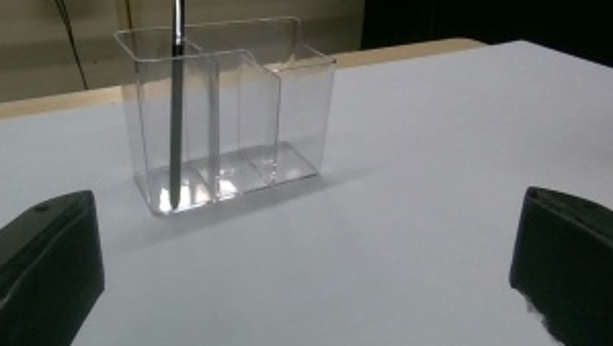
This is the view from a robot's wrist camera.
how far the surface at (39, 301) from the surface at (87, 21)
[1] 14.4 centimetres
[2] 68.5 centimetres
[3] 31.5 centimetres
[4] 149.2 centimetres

4

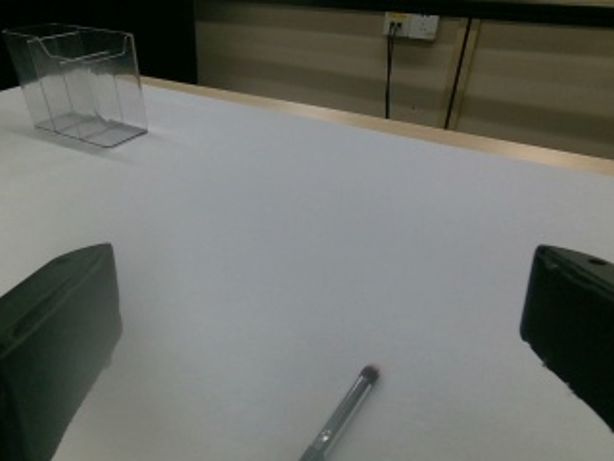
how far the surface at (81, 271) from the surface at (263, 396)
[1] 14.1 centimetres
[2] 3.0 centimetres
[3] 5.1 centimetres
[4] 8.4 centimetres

1

